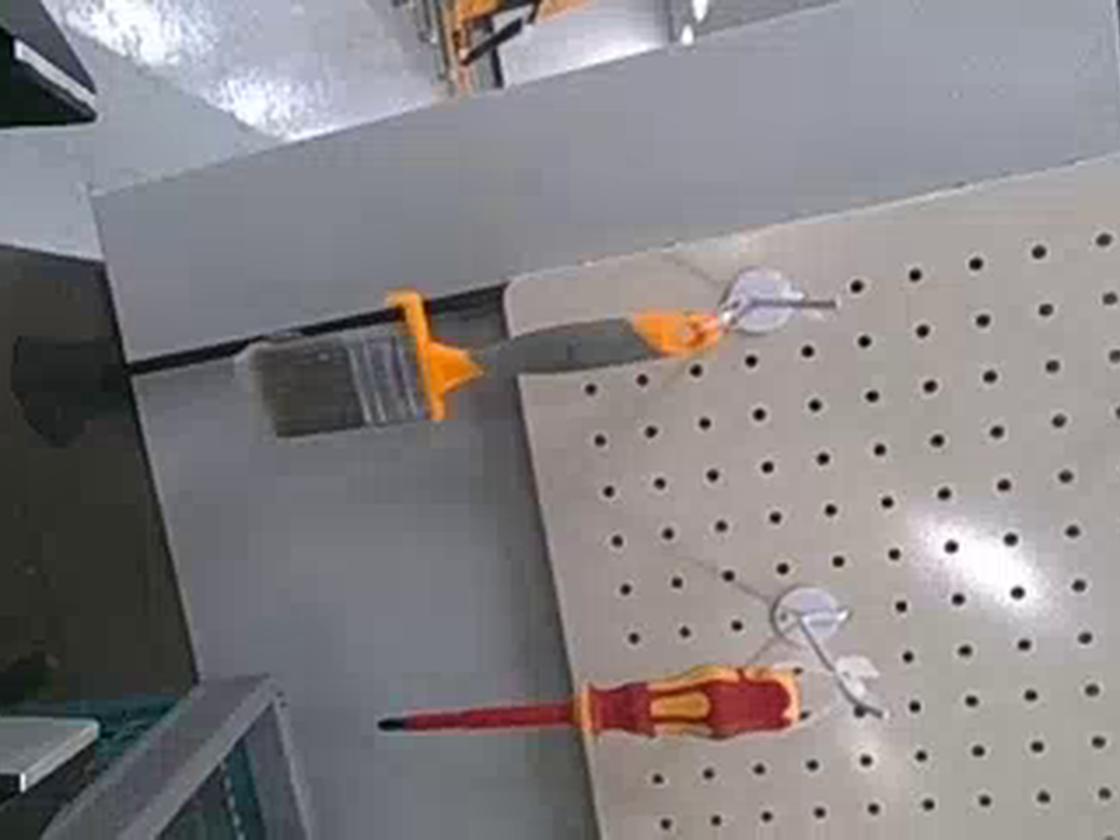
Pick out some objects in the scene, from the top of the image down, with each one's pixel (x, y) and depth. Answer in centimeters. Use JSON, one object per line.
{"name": "white pegboard hook", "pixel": [757, 302], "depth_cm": 38.3}
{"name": "white pegboard hook", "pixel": [803, 617], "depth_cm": 41.5}
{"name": "red yellow screwdriver", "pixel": [708, 701], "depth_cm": 34.2}

